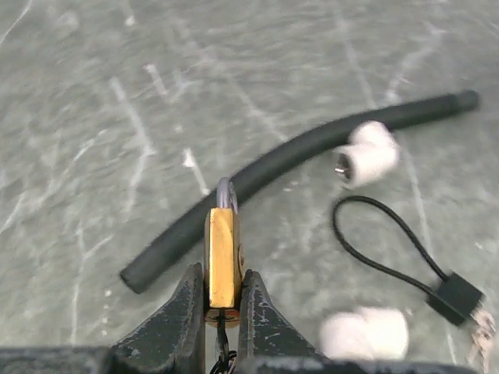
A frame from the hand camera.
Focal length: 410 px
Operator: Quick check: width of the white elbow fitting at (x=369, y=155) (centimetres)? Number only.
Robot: 6.0
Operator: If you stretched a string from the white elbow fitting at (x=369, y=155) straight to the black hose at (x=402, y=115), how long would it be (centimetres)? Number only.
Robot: 8.3
